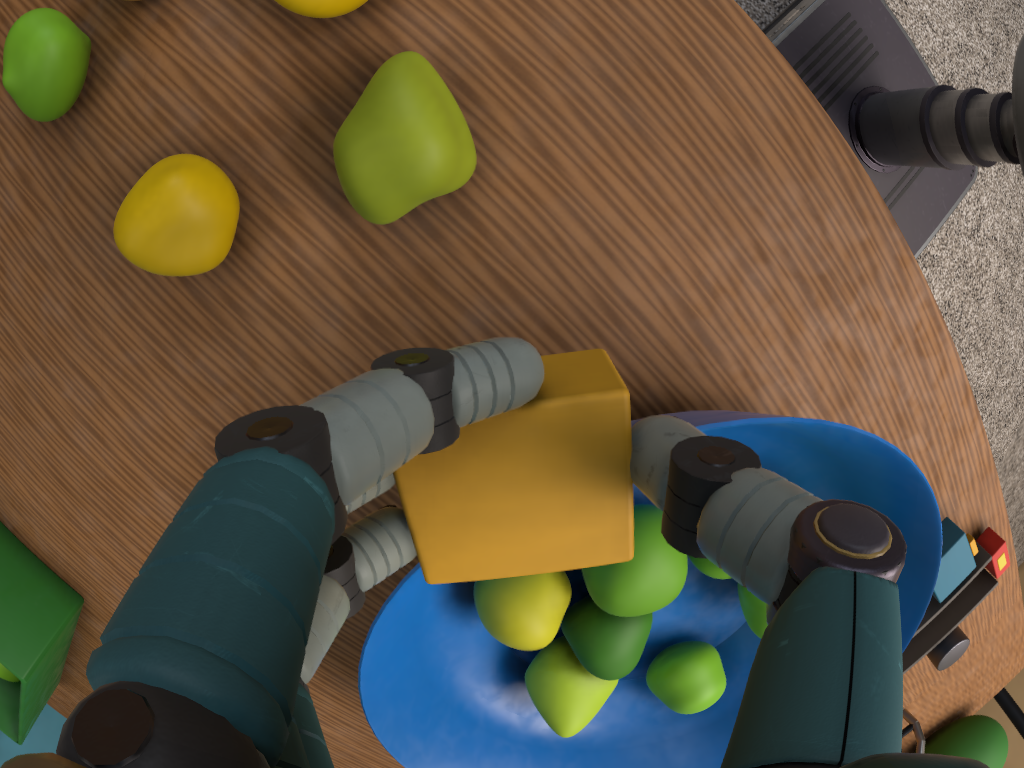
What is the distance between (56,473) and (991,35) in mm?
2704

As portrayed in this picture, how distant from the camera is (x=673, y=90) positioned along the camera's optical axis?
0.408 meters

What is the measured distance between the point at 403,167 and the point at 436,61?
0.459 ft

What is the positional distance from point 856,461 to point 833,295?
0.587ft

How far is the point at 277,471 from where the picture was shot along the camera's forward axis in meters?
0.096

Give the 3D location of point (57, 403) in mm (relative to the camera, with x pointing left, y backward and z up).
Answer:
(576, -487, -25)

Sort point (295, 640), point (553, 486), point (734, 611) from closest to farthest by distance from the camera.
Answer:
point (295, 640), point (553, 486), point (734, 611)

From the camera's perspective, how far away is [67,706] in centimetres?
75.6

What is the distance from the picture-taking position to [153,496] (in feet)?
1.766

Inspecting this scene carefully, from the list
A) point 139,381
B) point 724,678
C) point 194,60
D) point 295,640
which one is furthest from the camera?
point 724,678

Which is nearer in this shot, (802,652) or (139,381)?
(802,652)

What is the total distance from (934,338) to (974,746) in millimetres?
1379

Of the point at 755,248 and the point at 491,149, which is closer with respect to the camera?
the point at 491,149

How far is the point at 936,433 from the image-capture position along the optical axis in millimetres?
561

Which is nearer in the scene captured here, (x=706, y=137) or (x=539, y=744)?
(x=706, y=137)

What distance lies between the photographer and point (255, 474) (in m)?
0.092

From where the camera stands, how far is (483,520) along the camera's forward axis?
0.197 m

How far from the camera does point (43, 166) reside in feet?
1.258

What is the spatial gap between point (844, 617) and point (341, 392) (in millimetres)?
133

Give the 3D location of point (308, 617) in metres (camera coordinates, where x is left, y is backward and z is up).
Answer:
(0.035, -0.079, -0.040)

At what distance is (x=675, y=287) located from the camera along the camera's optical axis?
47.7cm

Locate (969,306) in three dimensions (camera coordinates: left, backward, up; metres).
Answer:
(-1.617, -1.337, 0.274)

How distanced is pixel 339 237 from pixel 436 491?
33.3 cm
